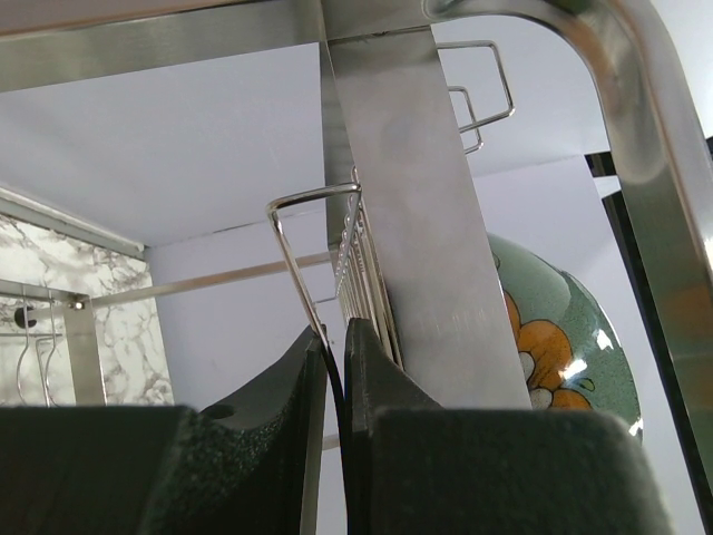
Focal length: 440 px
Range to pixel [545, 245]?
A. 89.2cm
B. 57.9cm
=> A
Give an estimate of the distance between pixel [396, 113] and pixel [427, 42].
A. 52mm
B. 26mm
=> B
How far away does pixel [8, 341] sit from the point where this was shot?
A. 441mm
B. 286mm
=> A
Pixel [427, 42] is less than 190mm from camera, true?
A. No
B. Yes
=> B
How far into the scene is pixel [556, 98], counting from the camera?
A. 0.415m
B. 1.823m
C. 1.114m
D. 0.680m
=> D
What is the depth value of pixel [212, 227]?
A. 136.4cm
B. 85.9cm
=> B
